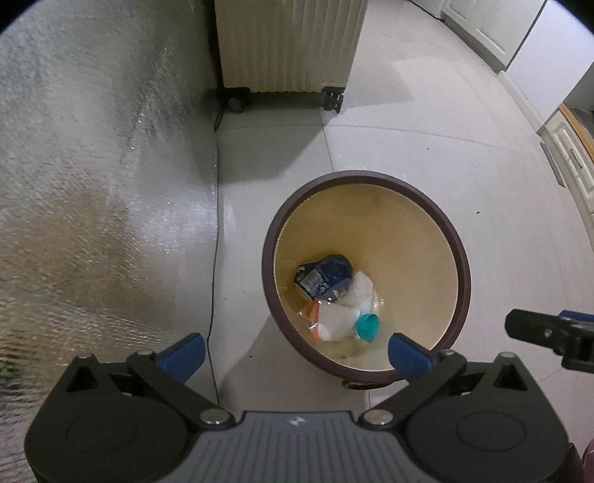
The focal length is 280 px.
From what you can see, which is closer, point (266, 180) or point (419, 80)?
point (266, 180)

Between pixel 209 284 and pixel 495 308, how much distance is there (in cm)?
66.7

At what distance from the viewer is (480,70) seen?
100.1 centimetres

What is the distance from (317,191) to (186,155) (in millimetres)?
200

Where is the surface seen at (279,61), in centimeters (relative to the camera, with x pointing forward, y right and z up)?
(54.8, -4.3, 52.7)

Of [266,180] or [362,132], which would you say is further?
[362,132]

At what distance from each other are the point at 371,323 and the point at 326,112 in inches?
23.58

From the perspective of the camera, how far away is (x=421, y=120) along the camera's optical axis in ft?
2.448

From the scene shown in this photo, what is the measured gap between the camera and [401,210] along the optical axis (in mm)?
355

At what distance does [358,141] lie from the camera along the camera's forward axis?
0.683 meters

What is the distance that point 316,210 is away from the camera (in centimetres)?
36.2

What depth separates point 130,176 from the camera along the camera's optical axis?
0.627 feet

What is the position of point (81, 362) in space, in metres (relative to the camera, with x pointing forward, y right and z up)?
(0.074, -0.078, -0.033)

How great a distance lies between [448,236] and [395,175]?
402mm

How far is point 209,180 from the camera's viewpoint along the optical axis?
19.55 inches

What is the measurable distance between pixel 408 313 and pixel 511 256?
18.93 inches

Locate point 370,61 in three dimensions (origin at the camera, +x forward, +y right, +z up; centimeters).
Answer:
(85.1, 29.9, 84.8)

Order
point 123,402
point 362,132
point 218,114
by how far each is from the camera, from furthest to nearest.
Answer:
point 362,132, point 218,114, point 123,402

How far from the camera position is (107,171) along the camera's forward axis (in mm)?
154

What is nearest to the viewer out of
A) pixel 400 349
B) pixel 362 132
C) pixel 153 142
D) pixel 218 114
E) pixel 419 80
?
pixel 400 349

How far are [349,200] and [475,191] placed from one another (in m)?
0.564

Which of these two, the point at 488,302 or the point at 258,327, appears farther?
the point at 488,302

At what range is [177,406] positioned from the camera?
0.210 ft
